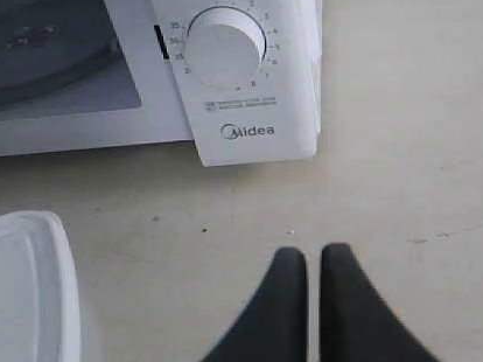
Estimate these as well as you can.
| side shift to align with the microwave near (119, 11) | left: 11.8 centimetres |
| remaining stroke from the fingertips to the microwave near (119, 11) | 26.4 centimetres |
